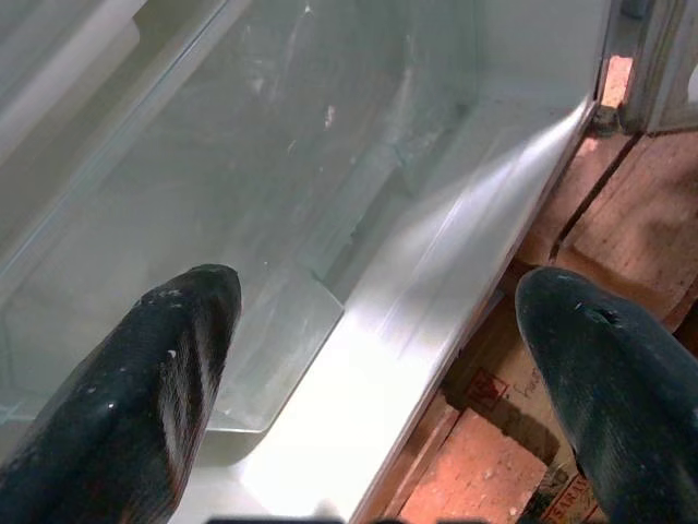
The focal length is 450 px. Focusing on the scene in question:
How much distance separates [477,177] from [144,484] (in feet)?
1.10

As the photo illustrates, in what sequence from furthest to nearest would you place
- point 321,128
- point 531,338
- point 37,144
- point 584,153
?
1. point 584,153
2. point 321,128
3. point 37,144
4. point 531,338

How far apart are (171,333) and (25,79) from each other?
0.358 feet

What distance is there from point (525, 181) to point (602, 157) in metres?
0.10

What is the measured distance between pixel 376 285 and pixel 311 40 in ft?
0.59

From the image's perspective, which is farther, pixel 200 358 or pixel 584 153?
pixel 584 153

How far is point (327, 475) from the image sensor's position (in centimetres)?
29.1

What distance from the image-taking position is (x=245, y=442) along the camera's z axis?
0.31 meters

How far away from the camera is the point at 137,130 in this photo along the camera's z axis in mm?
168

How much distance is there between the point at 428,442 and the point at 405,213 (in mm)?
209

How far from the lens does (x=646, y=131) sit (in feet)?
1.14

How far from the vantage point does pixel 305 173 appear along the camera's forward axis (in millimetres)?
273

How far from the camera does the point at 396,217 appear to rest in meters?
0.36

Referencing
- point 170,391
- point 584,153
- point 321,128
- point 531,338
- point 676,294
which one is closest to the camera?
point 170,391

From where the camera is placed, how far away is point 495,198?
13.46 inches

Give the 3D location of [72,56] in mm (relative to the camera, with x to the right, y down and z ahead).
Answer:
(-87, -64, 134)

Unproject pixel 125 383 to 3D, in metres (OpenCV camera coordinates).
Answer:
(-0.030, 0.016, 0.058)

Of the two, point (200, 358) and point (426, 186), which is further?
point (426, 186)

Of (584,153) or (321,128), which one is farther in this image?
(584,153)

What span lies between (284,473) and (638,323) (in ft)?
0.93

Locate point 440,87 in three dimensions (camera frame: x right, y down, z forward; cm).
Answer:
(6.9, -13.9, 34.7)

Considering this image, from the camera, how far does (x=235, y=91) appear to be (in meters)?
0.21

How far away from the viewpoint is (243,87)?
211mm
